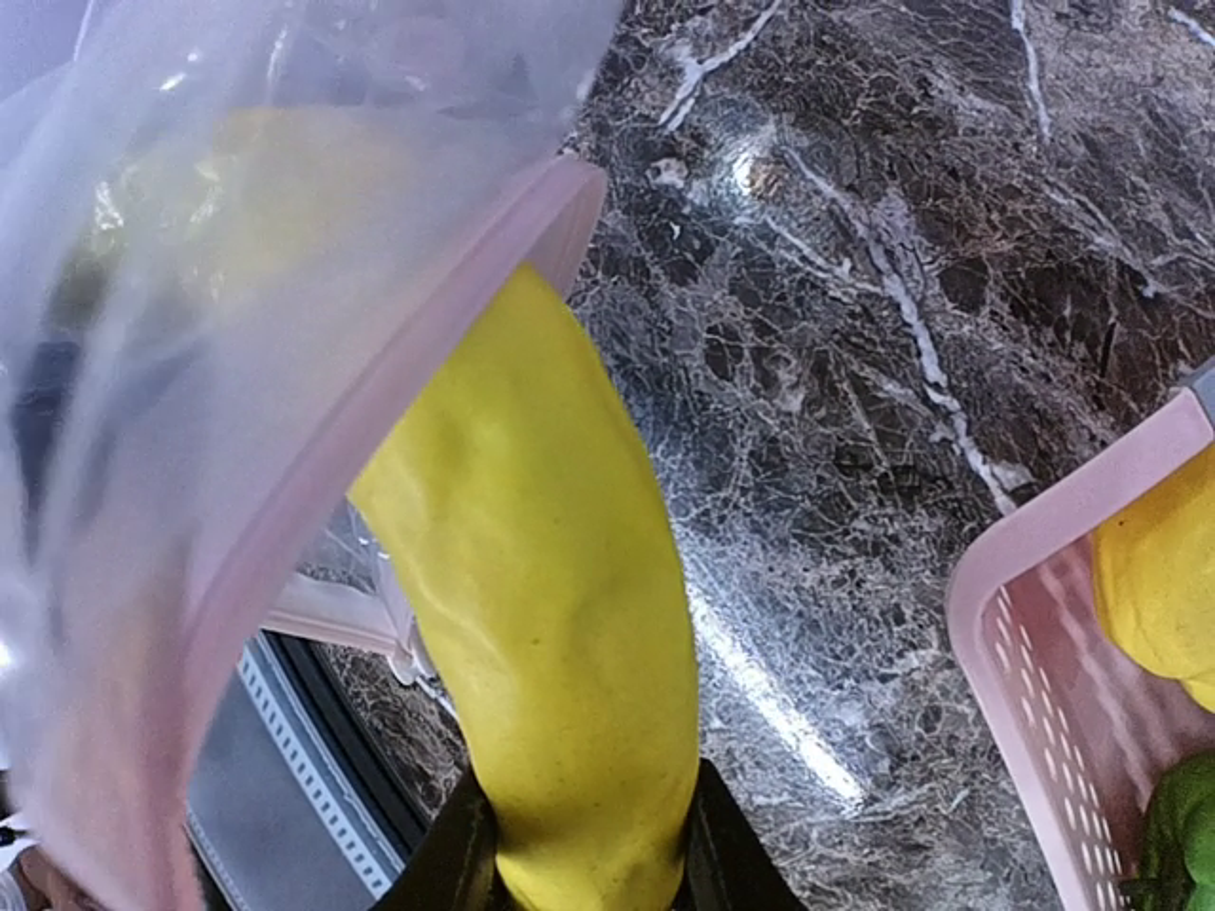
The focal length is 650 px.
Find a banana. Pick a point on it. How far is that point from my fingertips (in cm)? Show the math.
Where the fingertips would meet: pixel (592, 786), depth ≈ 9.4 cm
Banana: pixel (551, 627), depth ≈ 6.3 cm
Ahead = object depth − fingertip depth = 6.3 − 9.4 = -3.1 cm
Right of the fingertips ≈ -0.4 cm
Down from the fingertips ≈ -3.5 cm
Total distance = √(ahead² + right² + down²) = √((-3.1)² + (-0.4)² + (-3.5)²) = 4.7 cm
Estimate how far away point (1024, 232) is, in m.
0.16
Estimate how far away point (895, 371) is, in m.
0.19
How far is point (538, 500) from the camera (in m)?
0.06
